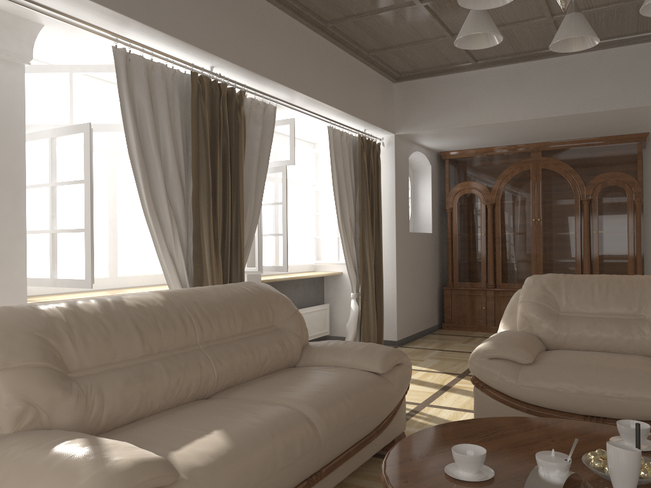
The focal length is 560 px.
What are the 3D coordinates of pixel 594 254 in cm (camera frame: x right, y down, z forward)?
(308, 12, 645)

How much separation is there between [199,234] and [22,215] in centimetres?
99

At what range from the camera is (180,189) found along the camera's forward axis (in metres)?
3.47

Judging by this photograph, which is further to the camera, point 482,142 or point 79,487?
point 482,142

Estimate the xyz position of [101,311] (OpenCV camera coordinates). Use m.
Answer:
(-0.87, 0.26, 2.18)

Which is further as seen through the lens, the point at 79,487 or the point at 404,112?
the point at 404,112

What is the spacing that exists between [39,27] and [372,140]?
3.49 metres

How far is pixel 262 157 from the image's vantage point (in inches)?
168

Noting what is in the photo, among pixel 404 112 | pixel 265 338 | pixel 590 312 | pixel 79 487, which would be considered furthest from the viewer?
pixel 404 112

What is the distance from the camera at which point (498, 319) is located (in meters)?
6.94

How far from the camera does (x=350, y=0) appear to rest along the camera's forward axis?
4138 millimetres

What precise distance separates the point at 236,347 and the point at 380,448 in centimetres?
89

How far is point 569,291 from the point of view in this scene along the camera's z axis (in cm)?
353

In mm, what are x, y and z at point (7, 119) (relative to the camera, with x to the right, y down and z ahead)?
(-1643, -645, 2911)

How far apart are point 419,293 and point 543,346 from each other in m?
3.31

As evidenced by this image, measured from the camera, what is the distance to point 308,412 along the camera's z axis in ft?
7.34

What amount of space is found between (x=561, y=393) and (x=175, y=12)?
2.97 metres

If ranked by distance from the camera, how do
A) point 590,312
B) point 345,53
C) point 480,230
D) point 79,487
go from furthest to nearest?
point 480,230, point 345,53, point 590,312, point 79,487

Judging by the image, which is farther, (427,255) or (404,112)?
(427,255)

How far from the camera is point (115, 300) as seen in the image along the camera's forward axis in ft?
7.63

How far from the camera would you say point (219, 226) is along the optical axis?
148 inches

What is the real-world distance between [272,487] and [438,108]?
475 cm

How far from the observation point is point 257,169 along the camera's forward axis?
4157 mm
